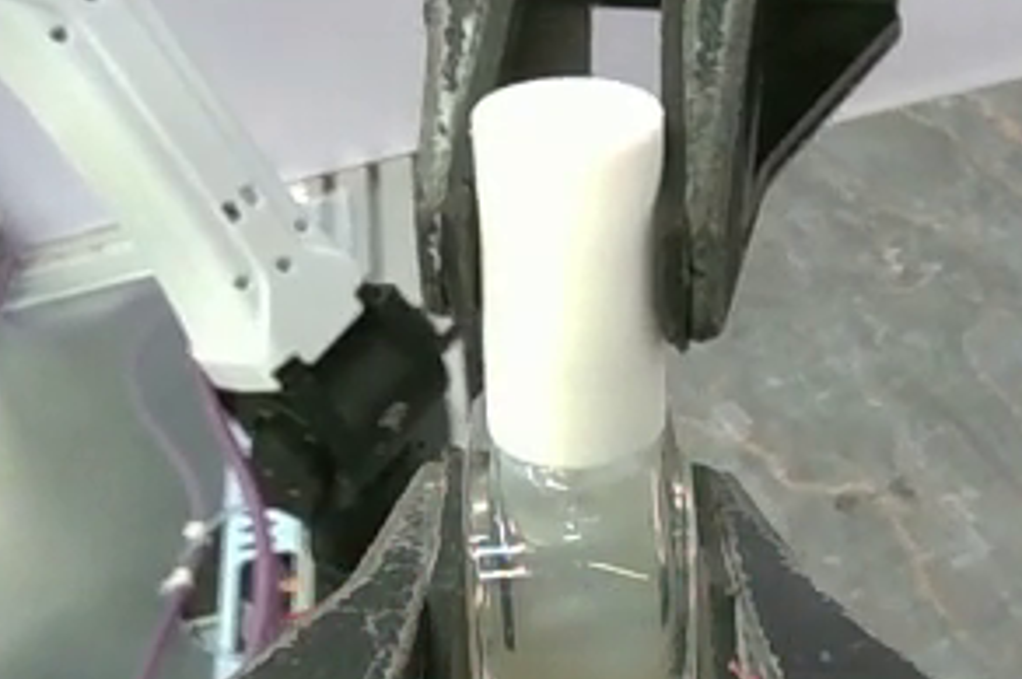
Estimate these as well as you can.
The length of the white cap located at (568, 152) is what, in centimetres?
3.3 cm
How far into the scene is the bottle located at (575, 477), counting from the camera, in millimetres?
120 mm
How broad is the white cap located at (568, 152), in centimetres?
1.4 cm
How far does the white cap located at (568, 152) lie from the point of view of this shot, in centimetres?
10.4 cm
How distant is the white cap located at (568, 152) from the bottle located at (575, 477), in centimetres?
3.1 cm
